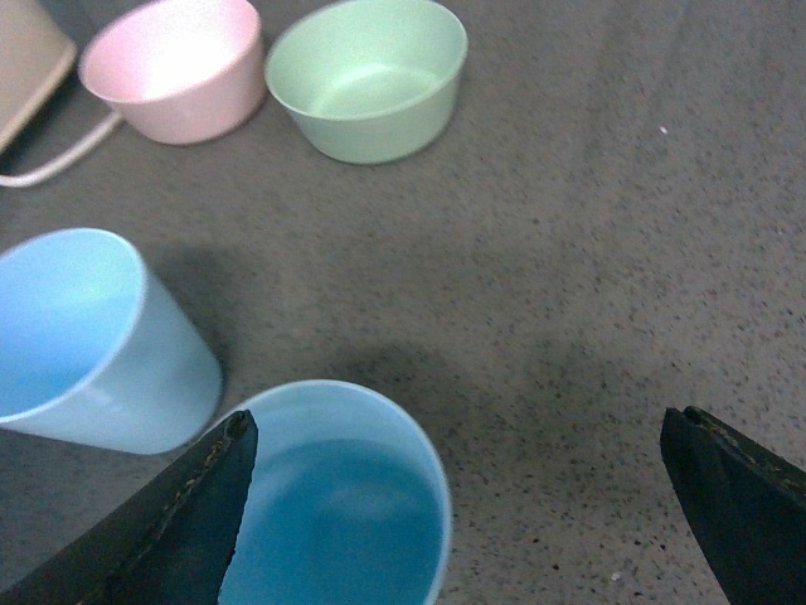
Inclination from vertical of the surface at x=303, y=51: 19 deg
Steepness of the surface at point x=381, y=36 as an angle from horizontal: 71 deg
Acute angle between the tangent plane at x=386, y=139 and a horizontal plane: 75 deg
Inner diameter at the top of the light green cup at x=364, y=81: 4 inches
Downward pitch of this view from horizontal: 58 deg
